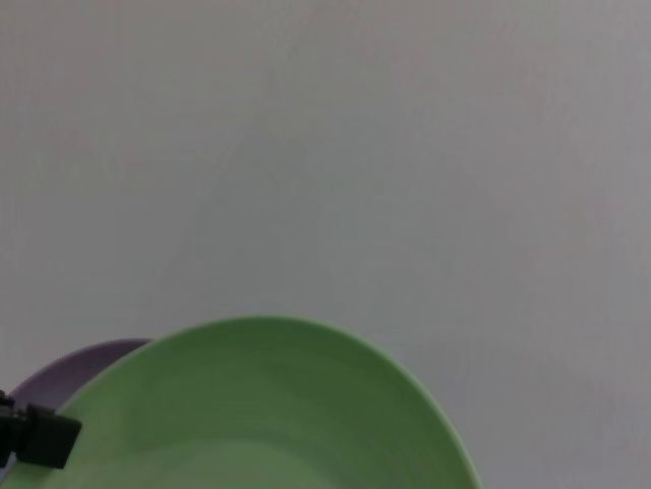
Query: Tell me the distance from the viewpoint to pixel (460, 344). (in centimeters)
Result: About 56.2 cm.
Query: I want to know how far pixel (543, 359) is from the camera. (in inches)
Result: The depth is 21.5 in.
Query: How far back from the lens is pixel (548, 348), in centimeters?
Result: The camera is 54.8 cm from pixel (548, 348).
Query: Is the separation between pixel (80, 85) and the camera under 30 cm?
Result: No
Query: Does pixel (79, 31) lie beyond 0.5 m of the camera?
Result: Yes
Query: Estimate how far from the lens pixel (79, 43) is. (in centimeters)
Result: The depth is 71.7 cm.
